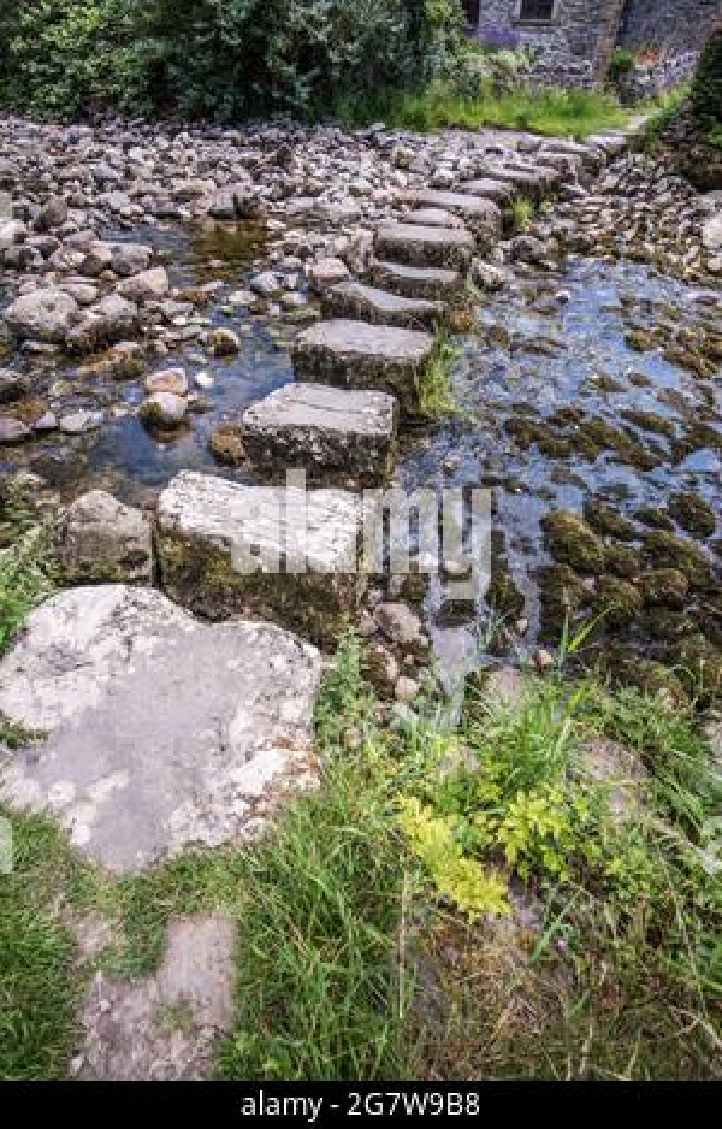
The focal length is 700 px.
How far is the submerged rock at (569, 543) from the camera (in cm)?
285.0
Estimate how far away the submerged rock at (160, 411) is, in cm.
339.8
